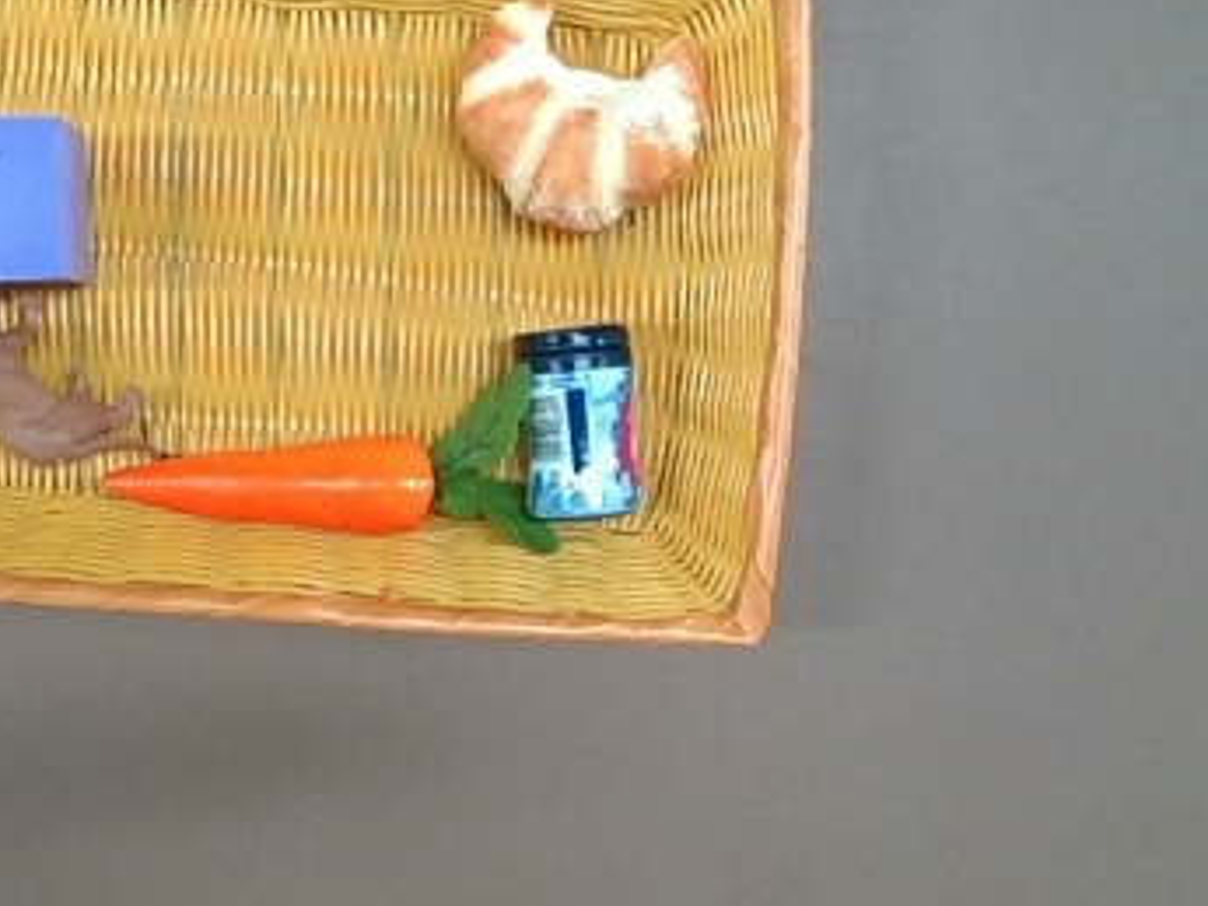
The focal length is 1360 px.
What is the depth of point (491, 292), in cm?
58.8
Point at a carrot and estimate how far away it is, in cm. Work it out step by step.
Pixel: (351, 480)
Edge pixels: (106, 482), (435, 482)
Span in the image = 435 - 106 = 329 px
Actual span ≈ 14.1 cm
Depth = focal length * actual span / span in the image = 1360 * 14.1 / 329 = 58.3 cm
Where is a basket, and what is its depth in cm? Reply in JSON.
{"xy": [250, 33], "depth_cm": 57.0}
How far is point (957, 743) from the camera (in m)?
0.619
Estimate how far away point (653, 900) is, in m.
0.628
